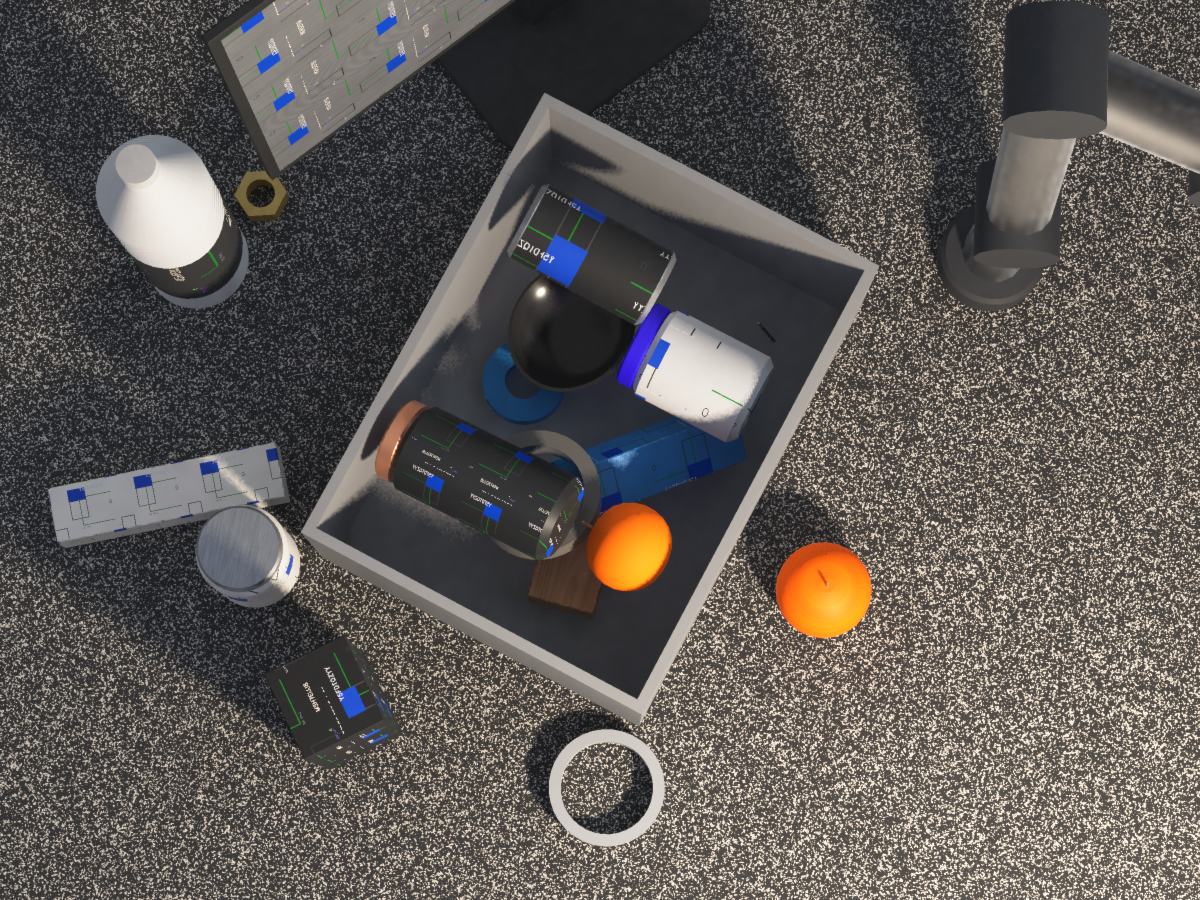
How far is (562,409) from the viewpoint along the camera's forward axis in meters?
2.299

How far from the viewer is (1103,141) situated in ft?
7.672

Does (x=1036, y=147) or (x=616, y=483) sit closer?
(x=1036, y=147)

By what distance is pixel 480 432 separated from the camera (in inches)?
83.67

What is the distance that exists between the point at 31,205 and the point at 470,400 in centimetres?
41.4

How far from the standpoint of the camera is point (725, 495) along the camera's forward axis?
228.8 cm

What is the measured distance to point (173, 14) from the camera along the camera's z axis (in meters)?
2.356

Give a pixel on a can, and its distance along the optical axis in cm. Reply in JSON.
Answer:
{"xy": [592, 254], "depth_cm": 213.8}

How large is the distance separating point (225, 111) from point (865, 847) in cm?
82.8

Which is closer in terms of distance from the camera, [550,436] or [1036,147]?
[1036,147]

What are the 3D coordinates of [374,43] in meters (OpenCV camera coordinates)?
(-0.171, -0.308, 2.062)

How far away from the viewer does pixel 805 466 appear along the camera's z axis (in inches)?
90.34

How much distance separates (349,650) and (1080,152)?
2.545 ft

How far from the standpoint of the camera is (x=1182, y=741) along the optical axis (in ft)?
7.411

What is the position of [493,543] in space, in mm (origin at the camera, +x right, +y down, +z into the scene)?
(-89, 78, 2282)

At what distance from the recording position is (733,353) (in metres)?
2.172

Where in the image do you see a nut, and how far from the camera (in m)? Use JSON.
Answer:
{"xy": [265, 211], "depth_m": 2.308}

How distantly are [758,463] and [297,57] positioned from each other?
22.07 inches
